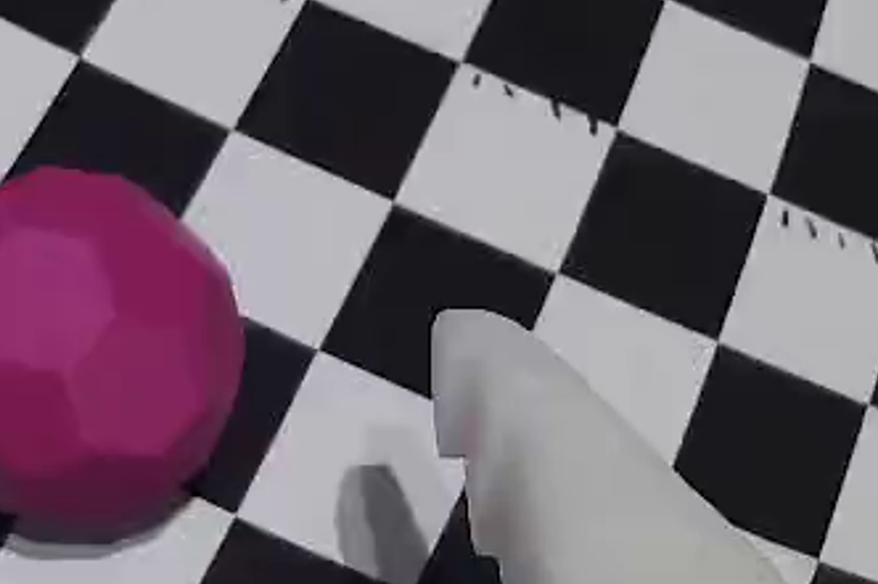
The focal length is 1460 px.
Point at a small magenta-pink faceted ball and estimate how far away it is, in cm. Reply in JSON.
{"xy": [67, 342], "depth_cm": 12.0}
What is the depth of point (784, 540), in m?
0.14
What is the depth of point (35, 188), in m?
0.13
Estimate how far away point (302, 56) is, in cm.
17.0
